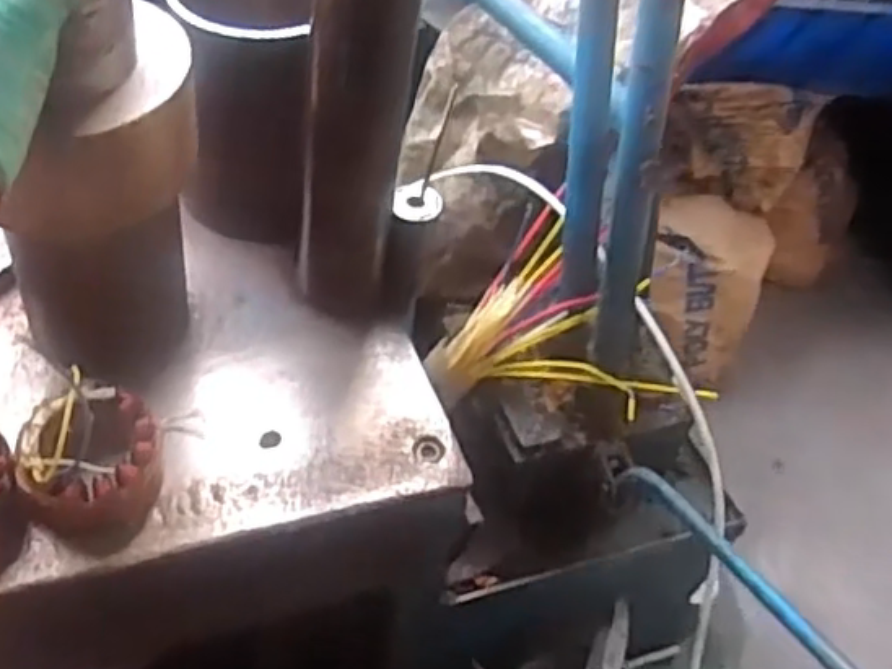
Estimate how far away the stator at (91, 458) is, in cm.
58.1
